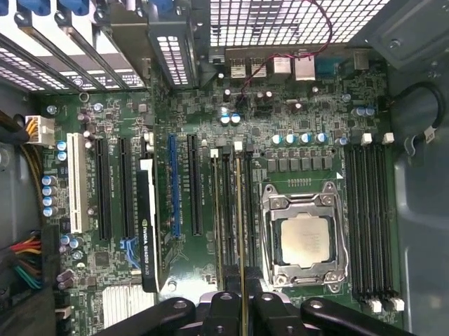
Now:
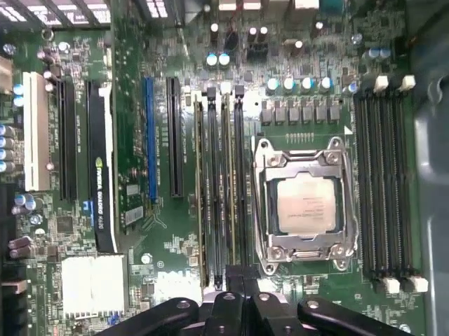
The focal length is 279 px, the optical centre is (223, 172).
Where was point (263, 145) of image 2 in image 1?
[269, 190]
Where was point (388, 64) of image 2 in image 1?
[372, 119]
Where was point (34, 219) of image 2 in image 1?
[75, 255]
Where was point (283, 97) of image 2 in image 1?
[285, 148]
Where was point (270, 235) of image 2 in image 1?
[275, 265]
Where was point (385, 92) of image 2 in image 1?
[370, 146]
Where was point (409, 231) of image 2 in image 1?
[390, 259]
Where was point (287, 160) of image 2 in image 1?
[289, 202]
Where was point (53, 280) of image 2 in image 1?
[93, 306]
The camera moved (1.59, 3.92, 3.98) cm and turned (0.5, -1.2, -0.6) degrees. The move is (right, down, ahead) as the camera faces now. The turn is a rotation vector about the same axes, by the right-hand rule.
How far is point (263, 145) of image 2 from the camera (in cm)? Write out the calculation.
Match in image 1: (269, 190)
Lens distortion: small
Without the rotation = (269, 190) rotated by (-0.5, 1.2, 0.6) degrees = (275, 193)
Shift in y = 193 - 145 = 48 px
Pixels from centre = 193 - 172 = 21 px
Depth = (focal length * move down - pixels from centre * move ahead) / shift = (279 * 3.92 - 21 * 3.98) / 48 = (1093.68 - 83.58) / 48 = 1010.1 / 48 = 21.0 cm
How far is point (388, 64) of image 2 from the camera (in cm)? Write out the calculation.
Match in image 1: (372, 119)
Lens distortion: small
Without the rotation = (372, 119) rotated by (-0.5, 1.2, 0.6) degrees = (380, 123)
Shift in y = 123 - 64 = 59 px
Pixels from centre = 123 - 172 = -49 px
Depth = (focal length * move down - pixels from centre * move ahead) / shift = (279 * 3.92 - (-49) * 3.98) / 59 = (1093.68 - (-195.02)) / 59 = 1288.7 / 59 = 21.8 cm
